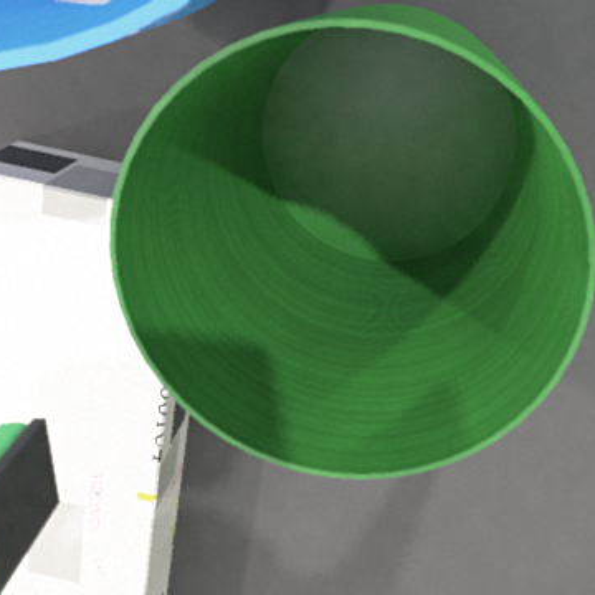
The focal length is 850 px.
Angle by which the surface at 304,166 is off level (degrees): 0
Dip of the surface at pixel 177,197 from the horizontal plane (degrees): 88
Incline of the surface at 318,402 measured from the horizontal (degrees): 88
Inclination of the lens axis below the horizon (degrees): 65
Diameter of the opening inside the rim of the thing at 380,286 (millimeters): 80
